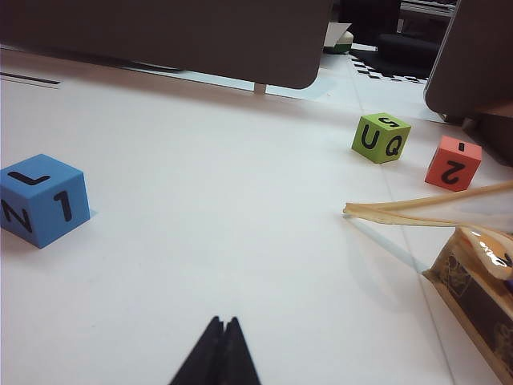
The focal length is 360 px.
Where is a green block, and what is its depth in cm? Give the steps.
Pixel: (381, 134)
Opposite edges: (357, 129), (403, 146)
Size in the image = √((403 - 357)² + (146 - 129)²) = 49 px
Physical size ≈ 7.0 cm
Depth = focal length · physical size / size in the image = 360 · 7.0 / 49 = 51.4 cm
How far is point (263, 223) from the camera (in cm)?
36.6
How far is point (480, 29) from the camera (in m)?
0.598
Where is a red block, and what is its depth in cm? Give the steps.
Pixel: (457, 158)
Opposite edges: (447, 187), (462, 141)
Size in the image = √((462 - 447)² + (187 - 141)²) = 48 px
Physical size ≈ 6.6 cm
Depth = focal length · physical size / size in the image = 360 · 6.6 / 48 = 49.5 cm
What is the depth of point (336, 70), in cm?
95.0
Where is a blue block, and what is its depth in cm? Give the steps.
Pixel: (45, 204)
Opposite edges: (34, 156), (49, 243)
Size in the image = √((49 - 34)² + (243 - 156)²) = 88 px
Physical size ≈ 7.5 cm
Depth = focal length · physical size / size in the image = 360 · 7.5 / 88 = 30.7 cm
